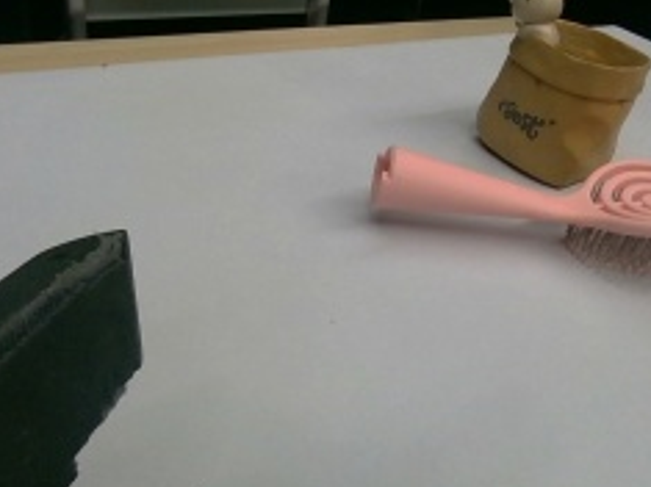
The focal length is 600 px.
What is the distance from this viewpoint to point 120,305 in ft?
0.277

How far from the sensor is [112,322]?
0.083 meters

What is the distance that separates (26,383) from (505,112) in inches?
12.75

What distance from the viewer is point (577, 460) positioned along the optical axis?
0.649ft

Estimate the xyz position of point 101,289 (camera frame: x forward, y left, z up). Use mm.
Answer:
(79, 28, -6)

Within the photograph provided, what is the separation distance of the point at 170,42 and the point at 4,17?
1.029 metres

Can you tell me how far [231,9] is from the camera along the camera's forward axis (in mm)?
1848

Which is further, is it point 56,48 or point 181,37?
point 181,37

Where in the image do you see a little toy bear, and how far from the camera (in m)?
[538, 6], 0.313 m

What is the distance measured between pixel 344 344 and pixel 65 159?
16.8 cm

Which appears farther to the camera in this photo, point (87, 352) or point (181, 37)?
point (181, 37)

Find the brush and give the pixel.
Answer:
[566,197]

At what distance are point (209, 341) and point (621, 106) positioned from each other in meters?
0.253

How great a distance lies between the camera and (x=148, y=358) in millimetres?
209

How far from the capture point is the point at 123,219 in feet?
0.874

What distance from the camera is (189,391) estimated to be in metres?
0.201

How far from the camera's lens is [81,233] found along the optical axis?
256 millimetres

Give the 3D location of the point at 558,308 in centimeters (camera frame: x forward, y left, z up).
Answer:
(26.0, -10.3, -2.9)

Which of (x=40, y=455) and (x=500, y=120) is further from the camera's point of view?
(x=500, y=120)
